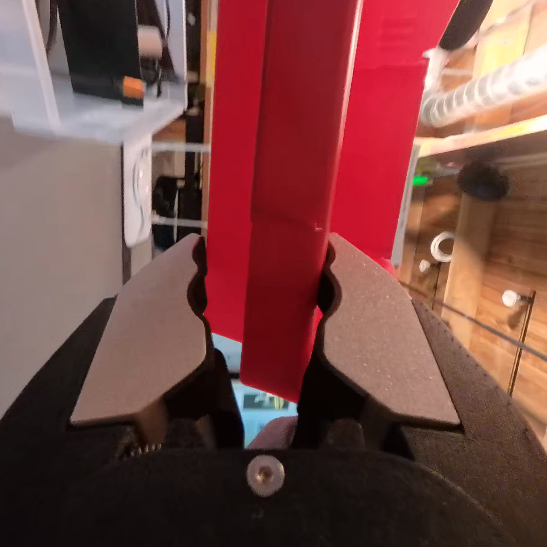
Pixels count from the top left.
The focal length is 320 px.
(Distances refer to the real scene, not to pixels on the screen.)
How far off is the point at (529, 29) from the point at (414, 251)? Round it. Answer: 2.5 m
Depth reading at the point at (265, 371)? Round it. Answer: 0.1 m
Depth of the point at (177, 129) from the viewer? Round it. Answer: 2.6 m
What distance is the point at (529, 29) from the camera at? Round it. Answer: 2.7 m
Tell me how far into the scene the point at (414, 251) sits, measured from the camera. Round it. Answer: 4.5 m
